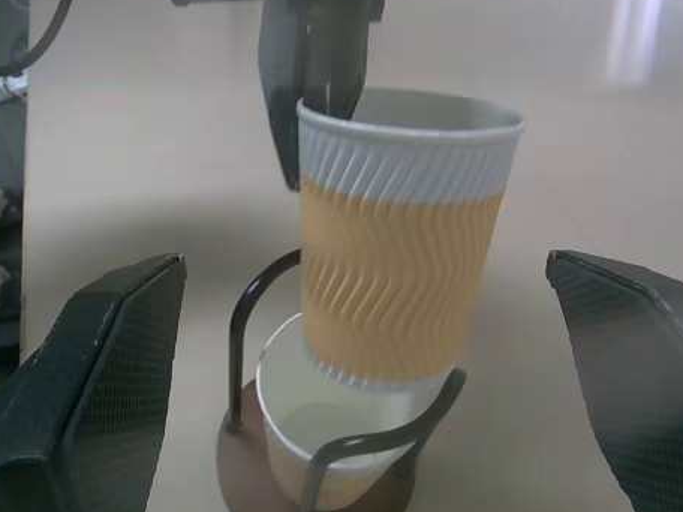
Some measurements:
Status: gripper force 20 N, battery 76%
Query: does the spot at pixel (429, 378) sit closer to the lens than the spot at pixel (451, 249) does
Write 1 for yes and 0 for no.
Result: 0
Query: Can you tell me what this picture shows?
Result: A dark gripper is holding a ridged paper cup above another cup that sits in a stand with dark curved rails.
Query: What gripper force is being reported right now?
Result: The reported gripper force is 20 N.
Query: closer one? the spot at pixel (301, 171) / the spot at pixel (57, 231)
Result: the spot at pixel (301, 171)
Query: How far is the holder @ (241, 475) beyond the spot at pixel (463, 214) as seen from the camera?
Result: approx. 5.1 in
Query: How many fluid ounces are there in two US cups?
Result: Two US cups hold 16 US fluid ounces.
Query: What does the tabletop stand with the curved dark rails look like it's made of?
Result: The curved rails look like dark metal, and the brown base may be wood.
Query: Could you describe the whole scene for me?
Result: A dark gripper reaches in from the top and grips the rim of a pale grey and tan cup with a wavy ridged texture. Below it, another cup sits in a stand with a brown base and curved dark rails, on a pale, slightly shiny surface. Two black, textured gripper fingers frame the view on the left and right.
